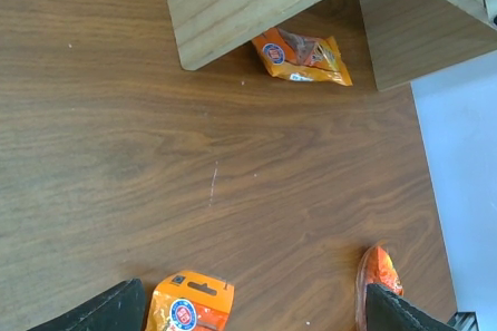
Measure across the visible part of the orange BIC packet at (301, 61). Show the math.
Actual size ≈ 4.8 cm
Endpoints: (298, 80), (306, 37)
Size in the image = √((306 - 298)² + (80 - 37)²) = 44 px
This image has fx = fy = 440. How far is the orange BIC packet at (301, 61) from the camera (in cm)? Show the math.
Depth = focal length × actual size / size in the image = 440 × 4.8 / 44 = 48.0 cm
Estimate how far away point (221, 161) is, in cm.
41.9
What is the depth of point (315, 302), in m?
0.502
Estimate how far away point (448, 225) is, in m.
0.856
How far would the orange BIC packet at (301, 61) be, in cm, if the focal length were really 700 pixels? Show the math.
Depth = focal length × actual size / size in the image = 700 × 4.8 / 44 = 76.4 cm
